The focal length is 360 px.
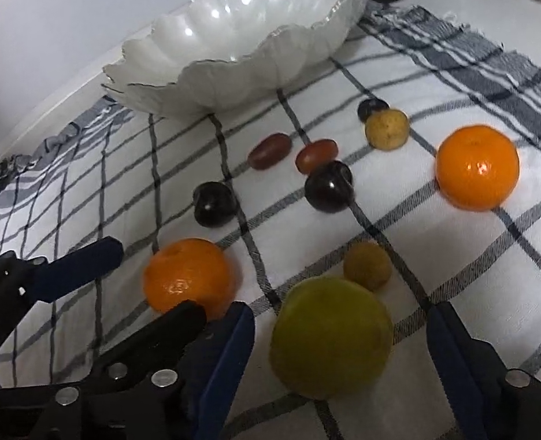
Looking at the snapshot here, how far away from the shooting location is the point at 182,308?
5.51 inches

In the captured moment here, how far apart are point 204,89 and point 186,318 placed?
17.6cm

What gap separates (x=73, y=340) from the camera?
211 millimetres

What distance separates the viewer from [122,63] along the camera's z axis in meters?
0.35

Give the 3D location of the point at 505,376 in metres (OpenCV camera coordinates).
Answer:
(0.052, 0.037, 0.063)

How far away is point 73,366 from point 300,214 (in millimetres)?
182

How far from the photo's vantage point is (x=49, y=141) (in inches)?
17.05

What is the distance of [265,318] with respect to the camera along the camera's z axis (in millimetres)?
172

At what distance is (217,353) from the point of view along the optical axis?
0.292ft

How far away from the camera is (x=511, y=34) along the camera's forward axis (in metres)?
0.26

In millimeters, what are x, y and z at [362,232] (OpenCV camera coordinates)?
(48, 7, 181)

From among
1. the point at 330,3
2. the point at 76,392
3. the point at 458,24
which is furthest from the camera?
the point at 330,3

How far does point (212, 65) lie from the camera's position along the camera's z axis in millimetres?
225

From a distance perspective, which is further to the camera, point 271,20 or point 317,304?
point 271,20

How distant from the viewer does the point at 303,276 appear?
0.585 feet

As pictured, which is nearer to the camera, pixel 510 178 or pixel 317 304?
pixel 317 304

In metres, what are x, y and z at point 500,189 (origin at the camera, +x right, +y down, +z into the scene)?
(0.109, -0.014, 0.144)

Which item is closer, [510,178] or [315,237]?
[510,178]

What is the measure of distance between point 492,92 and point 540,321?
6.78 inches

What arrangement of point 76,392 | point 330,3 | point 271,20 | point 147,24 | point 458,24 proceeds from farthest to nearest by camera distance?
1. point 147,24
2. point 271,20
3. point 330,3
4. point 458,24
5. point 76,392

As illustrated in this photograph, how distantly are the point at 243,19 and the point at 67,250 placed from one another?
34.1 cm

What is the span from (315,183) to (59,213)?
0.28 meters

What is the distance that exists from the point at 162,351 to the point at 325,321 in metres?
0.06
